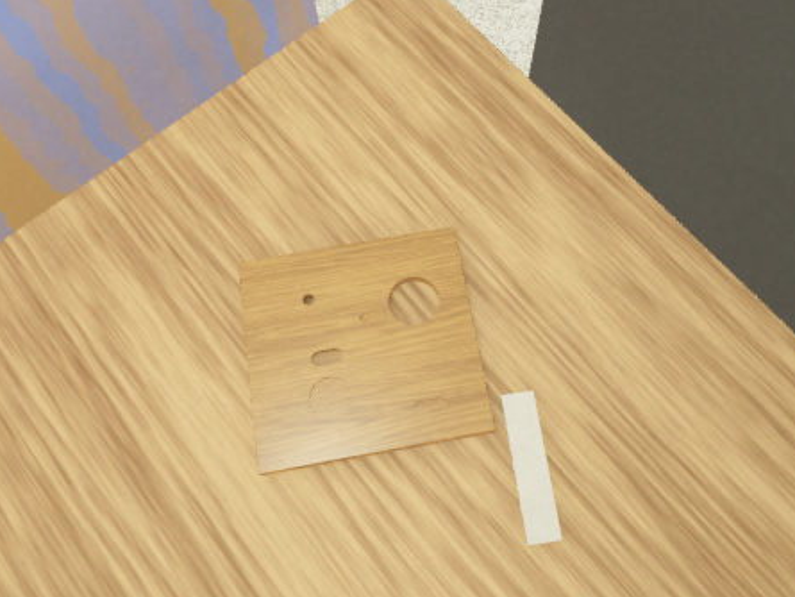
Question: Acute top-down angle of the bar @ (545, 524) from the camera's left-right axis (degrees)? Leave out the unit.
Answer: 82

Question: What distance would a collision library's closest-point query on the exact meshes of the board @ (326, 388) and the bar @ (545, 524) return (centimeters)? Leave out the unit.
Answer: 1

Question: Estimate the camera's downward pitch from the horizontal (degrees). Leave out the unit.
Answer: 72

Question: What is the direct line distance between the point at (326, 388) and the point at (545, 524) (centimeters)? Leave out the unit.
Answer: 20

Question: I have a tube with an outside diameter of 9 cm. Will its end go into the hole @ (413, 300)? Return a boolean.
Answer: false

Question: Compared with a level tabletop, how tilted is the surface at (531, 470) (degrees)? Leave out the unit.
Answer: 0

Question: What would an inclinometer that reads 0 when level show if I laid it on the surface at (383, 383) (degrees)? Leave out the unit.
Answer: 0

